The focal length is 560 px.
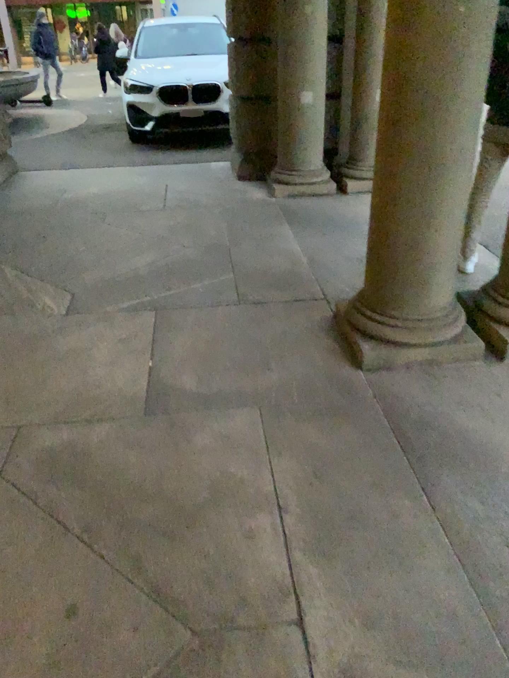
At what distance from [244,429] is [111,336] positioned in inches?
40.8

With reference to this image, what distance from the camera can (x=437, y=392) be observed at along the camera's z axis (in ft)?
8.12

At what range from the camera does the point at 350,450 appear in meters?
2.14

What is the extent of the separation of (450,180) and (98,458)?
5.86 feet

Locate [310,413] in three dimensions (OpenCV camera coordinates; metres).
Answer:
(0.24, 0.34, 2.35)

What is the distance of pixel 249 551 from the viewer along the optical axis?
1.74 meters

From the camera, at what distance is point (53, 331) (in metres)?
3.00

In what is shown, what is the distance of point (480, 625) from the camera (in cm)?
152

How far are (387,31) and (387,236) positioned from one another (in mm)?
805

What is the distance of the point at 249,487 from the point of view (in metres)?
1.98

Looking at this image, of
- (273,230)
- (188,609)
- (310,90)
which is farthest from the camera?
(310,90)

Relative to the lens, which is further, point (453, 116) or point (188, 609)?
point (453, 116)

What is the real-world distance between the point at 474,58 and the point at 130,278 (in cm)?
231

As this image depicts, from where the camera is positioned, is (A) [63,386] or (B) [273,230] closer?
(A) [63,386]

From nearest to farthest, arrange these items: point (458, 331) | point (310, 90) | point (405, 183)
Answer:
point (405, 183)
point (458, 331)
point (310, 90)

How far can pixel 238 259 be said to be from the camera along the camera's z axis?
3.86 m

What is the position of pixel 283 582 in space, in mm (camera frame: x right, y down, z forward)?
(88, 730, 1640)

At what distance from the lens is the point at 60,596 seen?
63.6 inches

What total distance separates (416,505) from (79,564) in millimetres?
1095

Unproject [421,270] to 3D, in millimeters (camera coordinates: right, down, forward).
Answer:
(754, -276, 2531)

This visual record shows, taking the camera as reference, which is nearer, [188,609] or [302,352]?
[188,609]

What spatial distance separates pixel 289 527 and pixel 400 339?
1.17m

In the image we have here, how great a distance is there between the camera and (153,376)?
261 cm
